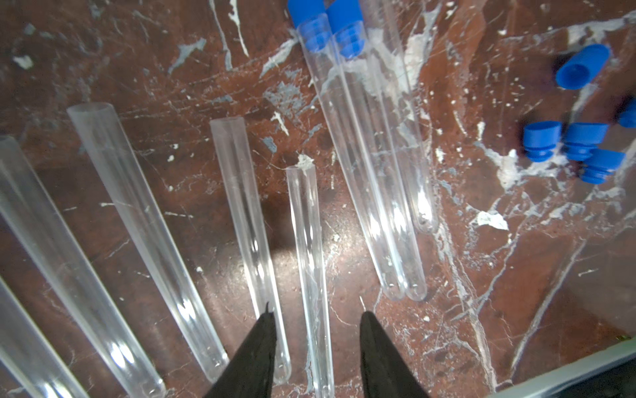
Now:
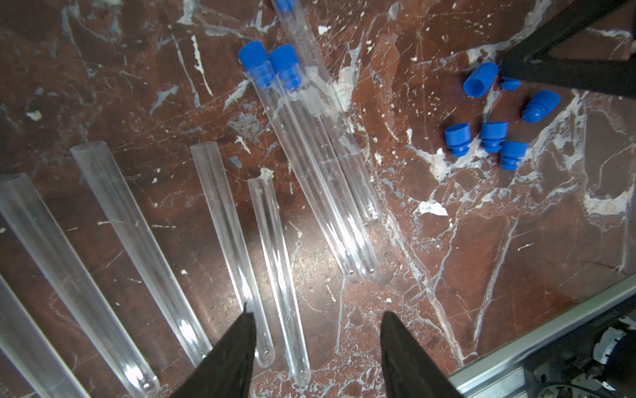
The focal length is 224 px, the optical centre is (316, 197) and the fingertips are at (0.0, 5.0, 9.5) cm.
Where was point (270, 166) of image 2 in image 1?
[311, 153]
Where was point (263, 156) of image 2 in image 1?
[303, 140]
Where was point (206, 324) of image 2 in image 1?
[221, 329]
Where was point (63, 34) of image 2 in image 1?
out of view
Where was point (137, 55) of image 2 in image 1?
out of view
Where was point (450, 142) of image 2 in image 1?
[529, 142]
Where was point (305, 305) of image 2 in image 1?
[333, 316]
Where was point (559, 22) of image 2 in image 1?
out of view
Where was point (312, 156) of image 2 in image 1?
[365, 145]
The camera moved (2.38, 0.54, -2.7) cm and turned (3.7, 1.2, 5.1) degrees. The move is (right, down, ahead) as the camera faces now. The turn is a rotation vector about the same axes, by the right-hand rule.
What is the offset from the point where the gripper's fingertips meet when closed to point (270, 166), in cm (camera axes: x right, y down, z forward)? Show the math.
In image 1: (311, 153)
Lens distortion: small
Without the rotation = (311, 153) rotated by (-3.7, -1.2, -5.1) degrees = (303, 169)
Shift in x = 303 − 270 = 33 px
Pixels from centre = 303 − 316 = -13 px
Depth = (focal length × move right − pixels from centre × move ahead) ÷ shift = (224 × 2.38 − (-13) × (-2.7)) ÷ 33 = (533.12 − 35.1) ÷ 33 = 498.02 ÷ 33 = 15.1 cm
Right of the camera = (x − centre x) × depth ÷ focal length = (270 − 316) × 15.1 ÷ 224 = -3.1 cm
Down from the camera = (y − centre y) × depth ÷ focal length = (166 − 197) × 15.1 ÷ 224 = -2.1 cm
Offset = (right, down, depth) − fingertips = (-3.1, -2.1, 15.1) − (0.0, 5.0, 9.5) = (-3.1, -7.1, 5.6) cm
Between the fingers? no
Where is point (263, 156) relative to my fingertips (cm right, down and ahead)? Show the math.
In image 1: (303, 140)
Lens distortion: small
Without the rotation = (303, 140) rotated by (-3.7, -1.2, -5.1) degrees = (294, 157)
Shift in x = 294 − 263 = 31 px
Pixels from centre = 294 − 316 = -22 px
Depth = (focal length × move right − pixels from centre × move ahead) ÷ shift = (224 × 2.38 − (-22) × (-2.7)) ÷ 31 = (533.12 − 59.4) ÷ 31 = 473.72 ÷ 31 = 15.3 cm
Right of the camera = (x − centre x) × depth ÷ focal length = (263 − 316) × 15.3 ÷ 224 = -3.6 cm
Down from the camera = (y − centre y) × depth ÷ focal length = (156 − 197) × 15.3 ÷ 224 = -2.8 cm
Offset = (right, down, depth) − fingertips = (-3.6, -2.8, 15.3) − (0.0, 5.0, 9.5) = (-3.6, -7.8, 5.8) cm
Between the fingers? no
